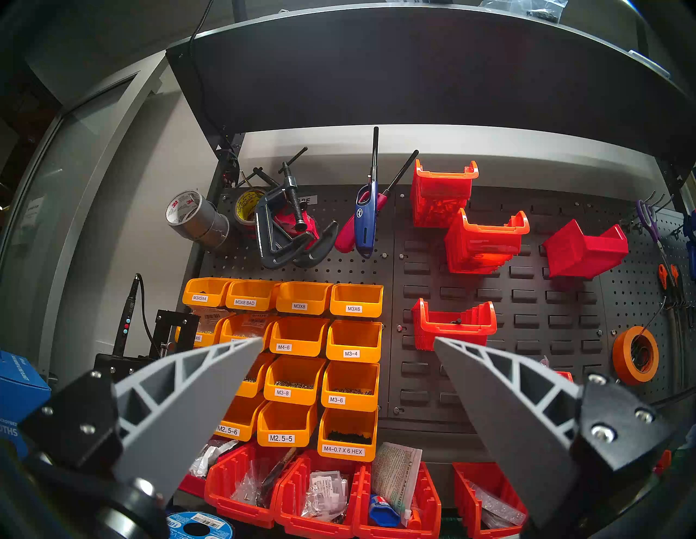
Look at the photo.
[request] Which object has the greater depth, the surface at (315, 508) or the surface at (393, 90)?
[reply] surface at (393, 90)
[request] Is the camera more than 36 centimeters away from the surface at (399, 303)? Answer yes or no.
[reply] yes
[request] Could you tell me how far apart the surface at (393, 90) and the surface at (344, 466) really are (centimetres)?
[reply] 75.4
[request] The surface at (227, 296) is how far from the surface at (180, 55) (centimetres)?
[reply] 54.1
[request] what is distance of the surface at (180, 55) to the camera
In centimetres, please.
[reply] 47.0
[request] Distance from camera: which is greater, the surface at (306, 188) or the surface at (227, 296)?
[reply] surface at (306, 188)
